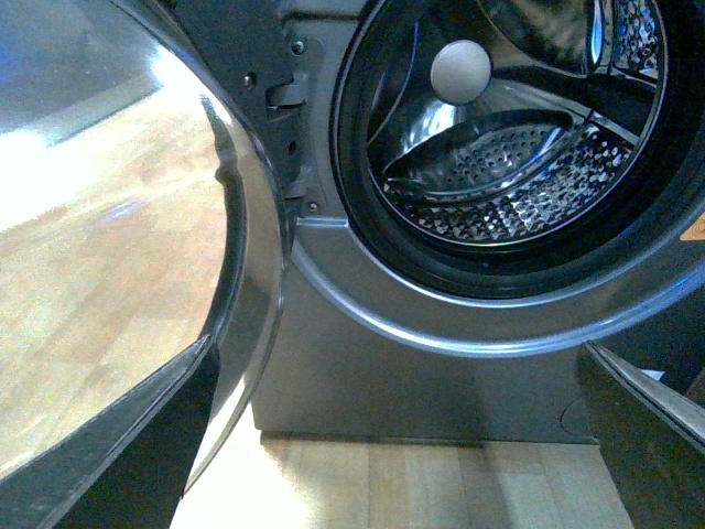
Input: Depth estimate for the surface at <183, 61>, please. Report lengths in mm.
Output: 185
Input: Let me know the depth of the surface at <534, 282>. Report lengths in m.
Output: 0.517
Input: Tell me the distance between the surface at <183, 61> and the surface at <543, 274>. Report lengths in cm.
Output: 45.2
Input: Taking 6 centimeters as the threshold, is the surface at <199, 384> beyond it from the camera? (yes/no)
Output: Yes.
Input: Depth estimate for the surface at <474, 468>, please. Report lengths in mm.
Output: 649
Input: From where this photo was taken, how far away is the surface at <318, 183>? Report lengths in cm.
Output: 44.1
